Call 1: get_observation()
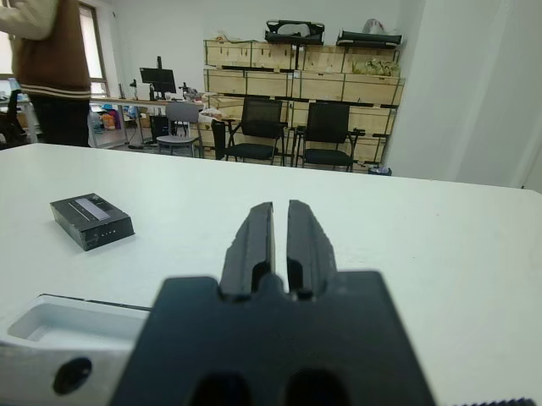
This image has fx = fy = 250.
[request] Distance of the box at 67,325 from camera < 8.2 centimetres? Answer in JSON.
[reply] {"value": false}
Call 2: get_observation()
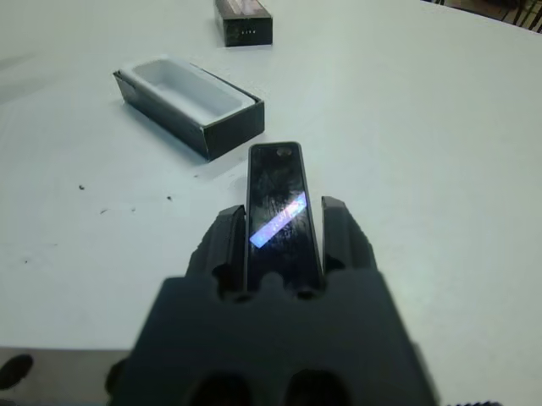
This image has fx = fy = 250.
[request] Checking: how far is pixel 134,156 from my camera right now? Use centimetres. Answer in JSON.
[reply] {"value_cm": 19}
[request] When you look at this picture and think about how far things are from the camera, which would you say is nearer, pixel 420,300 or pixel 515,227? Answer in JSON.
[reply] {"value": "pixel 420,300"}
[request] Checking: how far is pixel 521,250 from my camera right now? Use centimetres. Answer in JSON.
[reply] {"value_cm": 15}
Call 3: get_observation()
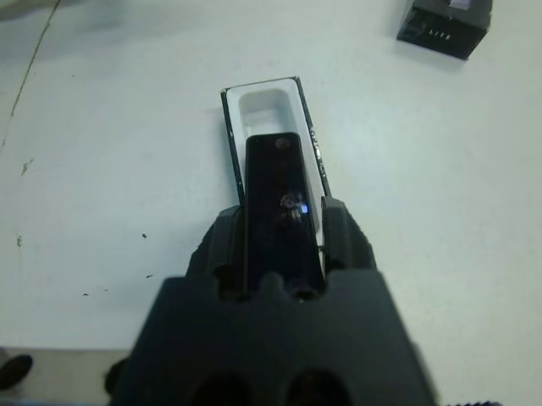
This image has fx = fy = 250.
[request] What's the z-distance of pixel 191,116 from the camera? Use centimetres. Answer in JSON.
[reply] {"value_cm": 17}
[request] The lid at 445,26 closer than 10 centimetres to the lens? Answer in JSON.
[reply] {"value": false}
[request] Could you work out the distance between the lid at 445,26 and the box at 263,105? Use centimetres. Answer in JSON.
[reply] {"value_cm": 14}
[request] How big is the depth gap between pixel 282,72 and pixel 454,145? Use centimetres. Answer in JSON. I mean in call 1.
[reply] {"value_cm": 87}
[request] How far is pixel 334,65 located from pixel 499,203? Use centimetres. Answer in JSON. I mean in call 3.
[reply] {"value_cm": 15}
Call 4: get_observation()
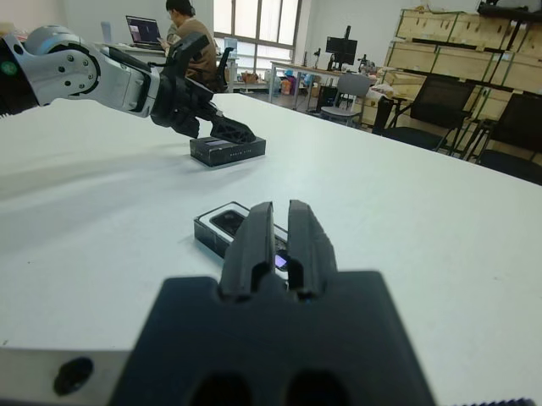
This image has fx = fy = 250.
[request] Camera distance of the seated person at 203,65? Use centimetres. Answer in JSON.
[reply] {"value_cm": 261}
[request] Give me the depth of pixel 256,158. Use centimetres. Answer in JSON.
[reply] {"value_cm": 44}
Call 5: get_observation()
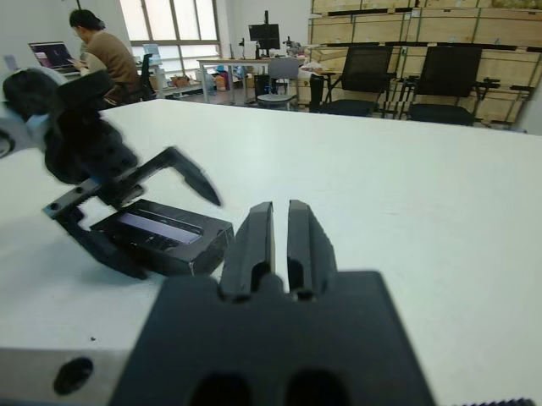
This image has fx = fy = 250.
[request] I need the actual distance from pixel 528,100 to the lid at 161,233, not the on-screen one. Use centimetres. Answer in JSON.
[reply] {"value_cm": 332}
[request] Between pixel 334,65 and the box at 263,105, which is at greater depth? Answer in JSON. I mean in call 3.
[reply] {"value": "pixel 334,65"}
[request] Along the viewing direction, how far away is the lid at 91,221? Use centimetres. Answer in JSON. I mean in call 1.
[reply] {"value_cm": 29}
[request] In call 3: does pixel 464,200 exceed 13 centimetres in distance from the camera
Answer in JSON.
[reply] {"value": true}
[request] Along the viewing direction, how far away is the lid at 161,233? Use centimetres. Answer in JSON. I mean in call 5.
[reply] {"value_cm": 20}
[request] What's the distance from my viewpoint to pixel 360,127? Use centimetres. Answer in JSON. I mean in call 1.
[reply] {"value_cm": 305}
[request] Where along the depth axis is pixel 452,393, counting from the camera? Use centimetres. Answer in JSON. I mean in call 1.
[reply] {"value_cm": 16}
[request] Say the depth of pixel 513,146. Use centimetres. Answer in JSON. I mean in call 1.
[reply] {"value_cm": 197}
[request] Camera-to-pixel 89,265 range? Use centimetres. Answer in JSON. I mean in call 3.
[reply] {"value_cm": 15}
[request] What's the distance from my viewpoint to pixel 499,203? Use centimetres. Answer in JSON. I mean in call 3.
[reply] {"value_cm": 16}
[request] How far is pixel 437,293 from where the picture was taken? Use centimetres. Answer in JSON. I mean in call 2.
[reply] {"value_cm": 13}
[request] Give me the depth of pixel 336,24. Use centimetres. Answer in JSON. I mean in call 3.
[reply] {"value_cm": 20}
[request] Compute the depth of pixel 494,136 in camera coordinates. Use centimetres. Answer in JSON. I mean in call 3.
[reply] {"value_cm": 17}
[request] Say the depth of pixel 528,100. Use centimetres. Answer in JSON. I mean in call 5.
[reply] {"value_cm": 224}
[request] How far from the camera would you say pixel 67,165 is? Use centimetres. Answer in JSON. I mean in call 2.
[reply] {"value_cm": 18}
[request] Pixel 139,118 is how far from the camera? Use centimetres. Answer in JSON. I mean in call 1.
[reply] {"value_cm": 402}
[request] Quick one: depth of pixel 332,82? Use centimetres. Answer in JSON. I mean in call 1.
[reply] {"value_cm": 301}
